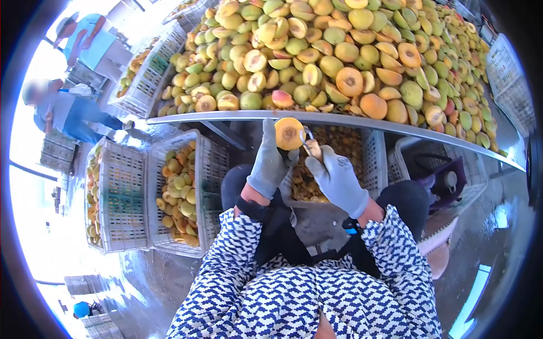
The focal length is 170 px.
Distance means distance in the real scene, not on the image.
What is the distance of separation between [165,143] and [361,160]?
91.6 cm

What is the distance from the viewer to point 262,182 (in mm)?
310

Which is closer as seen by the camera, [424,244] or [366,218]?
[366,218]

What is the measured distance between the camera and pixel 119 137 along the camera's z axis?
1198 millimetres

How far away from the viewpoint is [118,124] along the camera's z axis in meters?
1.106

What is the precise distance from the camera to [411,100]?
11.89 inches

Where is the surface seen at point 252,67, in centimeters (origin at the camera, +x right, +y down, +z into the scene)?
(-6.4, -27.6, 41.9)

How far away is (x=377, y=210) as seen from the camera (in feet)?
0.820

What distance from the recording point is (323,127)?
30.67 inches

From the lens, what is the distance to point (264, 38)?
349mm

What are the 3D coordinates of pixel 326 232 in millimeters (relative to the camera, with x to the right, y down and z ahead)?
(223, 282, 698)

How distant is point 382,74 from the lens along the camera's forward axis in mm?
309

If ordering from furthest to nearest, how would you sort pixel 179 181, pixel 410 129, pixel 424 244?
1. pixel 179 181
2. pixel 424 244
3. pixel 410 129

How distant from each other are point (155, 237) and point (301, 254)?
65.8 cm

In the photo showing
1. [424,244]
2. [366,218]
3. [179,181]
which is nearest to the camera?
[366,218]

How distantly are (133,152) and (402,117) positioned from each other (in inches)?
41.91

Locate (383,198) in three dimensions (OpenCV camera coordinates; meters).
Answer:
(0.249, 0.073, 0.343)

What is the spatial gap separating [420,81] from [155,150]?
3.532 feet

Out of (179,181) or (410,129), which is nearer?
(410,129)

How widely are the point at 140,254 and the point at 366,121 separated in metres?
1.510

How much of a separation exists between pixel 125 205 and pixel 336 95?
886 mm

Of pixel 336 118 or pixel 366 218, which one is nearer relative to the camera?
pixel 366 218

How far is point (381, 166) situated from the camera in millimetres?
476
